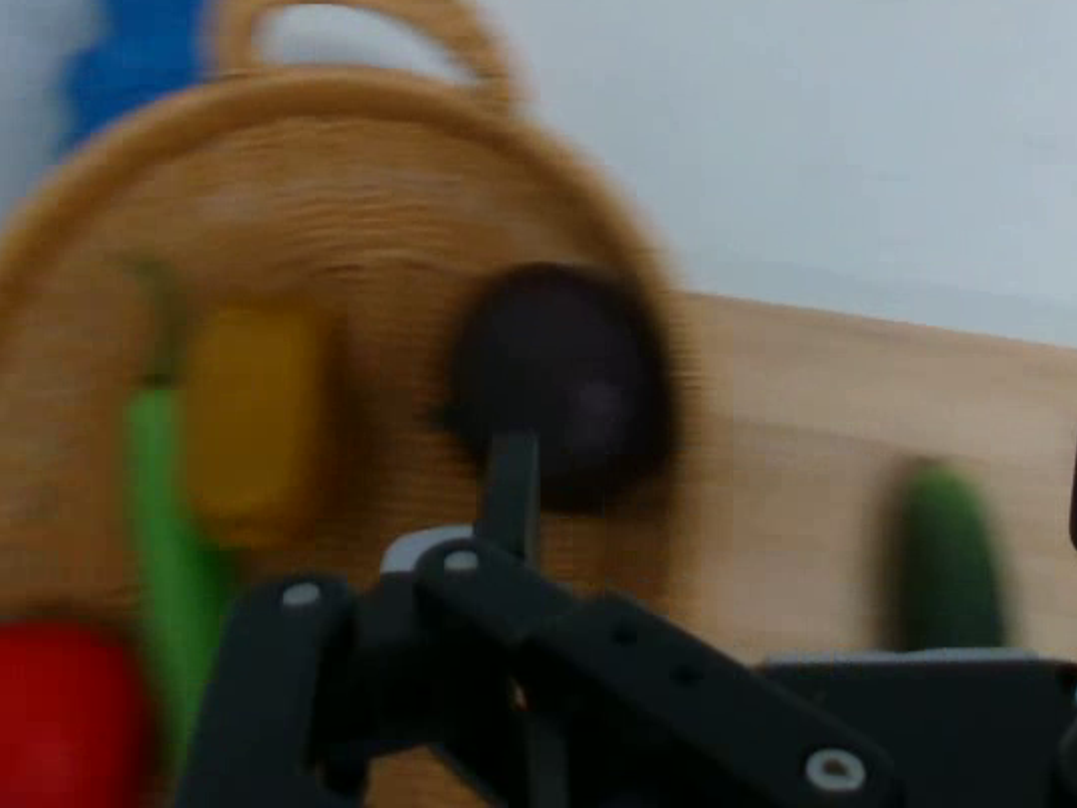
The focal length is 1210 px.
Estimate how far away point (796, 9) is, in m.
0.497
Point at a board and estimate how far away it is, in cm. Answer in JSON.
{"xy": [806, 427], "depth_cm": 43.7}
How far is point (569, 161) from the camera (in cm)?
40.2
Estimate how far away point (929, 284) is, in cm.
45.8
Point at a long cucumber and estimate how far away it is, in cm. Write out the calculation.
Position in the image: (951, 555)
Endpoints: (901, 558), (997, 558)
Size in pixels = 997 − 901 = 96 px
Real size ≈ 3.0 cm
Depth = focal length × real size / size in pixels = 1210 × 3.0 / 96 = 37.8 cm
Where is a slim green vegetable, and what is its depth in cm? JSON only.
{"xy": [165, 529], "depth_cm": 42.4}
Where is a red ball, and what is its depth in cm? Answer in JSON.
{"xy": [33, 728], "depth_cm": 39.7}
